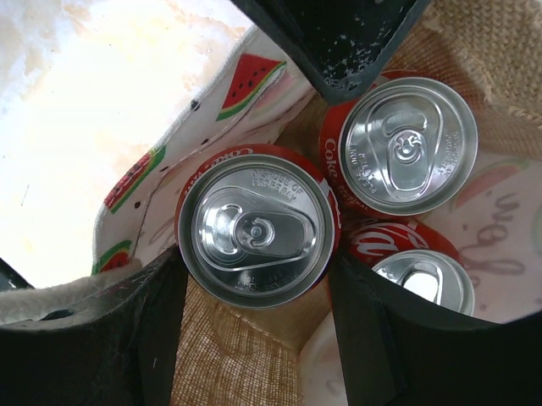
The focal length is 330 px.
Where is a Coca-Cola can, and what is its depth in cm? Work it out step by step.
Pixel: (428, 272)
Endpoints: (393, 255), (473, 295)
Apparent size = √((473 - 393)² + (295 - 255)²) = 89 px
Physical size ≈ 3.7 cm
Depth = focal length · physical size / apparent size = 330 · 3.7 / 89 = 13.7 cm
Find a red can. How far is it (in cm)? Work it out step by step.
Pixel: (373, 238)
Endpoints: (347, 242), (448, 240)
Apparent size = √((448 - 347)² + (242 - 240)²) = 101 px
Physical size ≈ 4.5 cm
Depth = focal length · physical size / apparent size = 330 · 4.5 / 101 = 14.7 cm
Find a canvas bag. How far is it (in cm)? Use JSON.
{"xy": [477, 46], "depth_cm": 10.3}
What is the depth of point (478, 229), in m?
0.18
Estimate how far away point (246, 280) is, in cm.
11.9
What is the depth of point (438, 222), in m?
0.21
